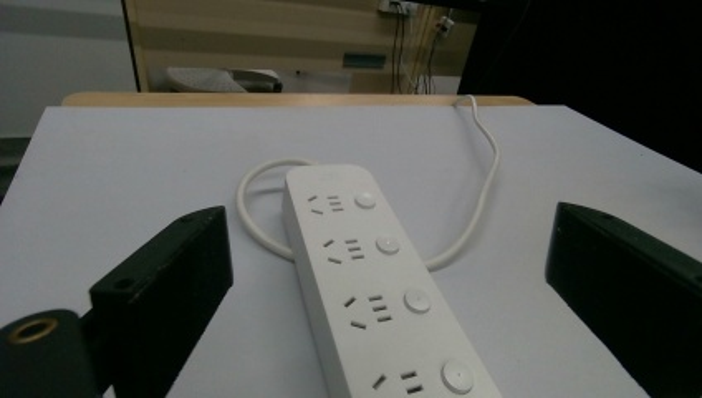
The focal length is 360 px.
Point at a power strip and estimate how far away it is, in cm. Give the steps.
Position in the image: (373, 274)
Opposite edges: (313, 332), (425, 267)
Size in pixels = √((425 − 313)² + (332 − 267)²) = 129 px
Real size ≈ 7.4 cm
Depth = focal length × real size ÷ size in pixels = 360 × 7.4 ÷ 129 = 20.7 cm
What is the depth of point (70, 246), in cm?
22.7
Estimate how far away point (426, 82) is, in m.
1.76
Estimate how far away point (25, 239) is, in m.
0.23
